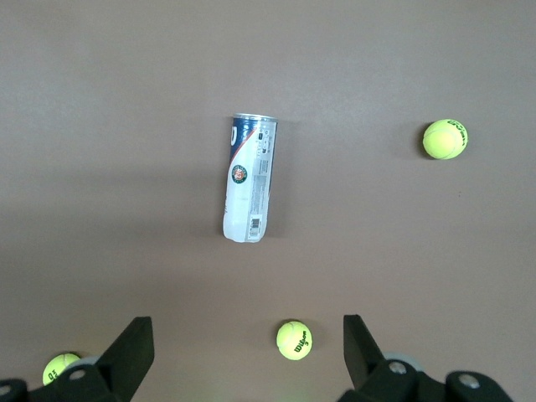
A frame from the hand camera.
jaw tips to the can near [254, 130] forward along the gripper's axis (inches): 14.2
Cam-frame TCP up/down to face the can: up
